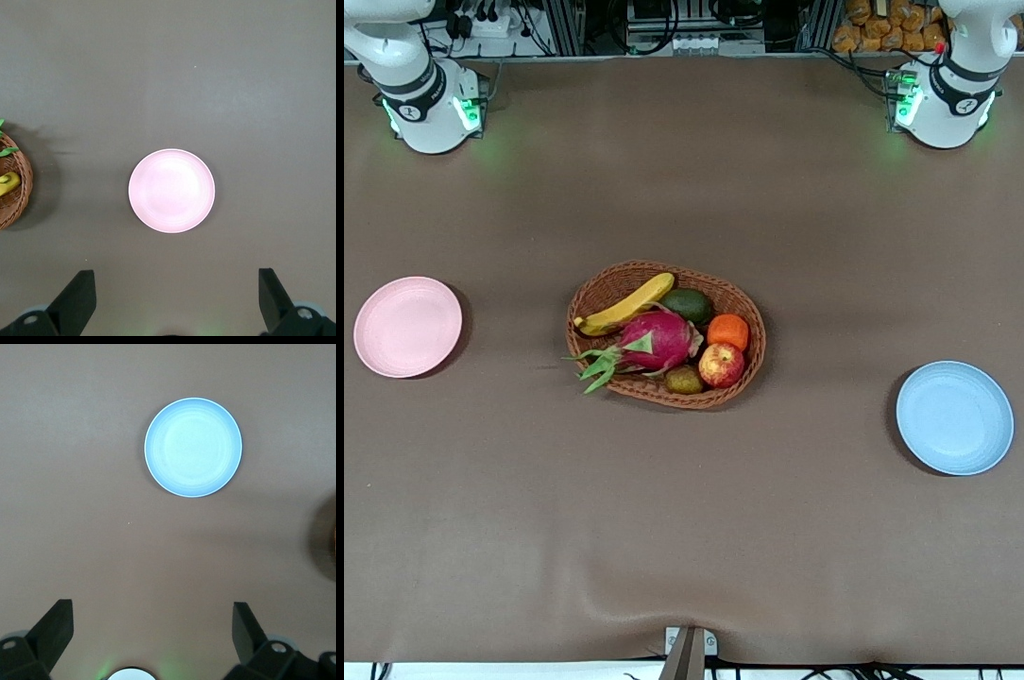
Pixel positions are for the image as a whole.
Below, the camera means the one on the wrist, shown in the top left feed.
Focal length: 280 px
Operator: will need to grip the pink plate seen at (171, 189), how wide is it
Measure in centimeters. Roughly is fine.
Robot: 20
Operator: Along the viewing direction, how far away is the pink plate seen at (171, 189), in centimeters? Roughly is fine.
Robot: 65
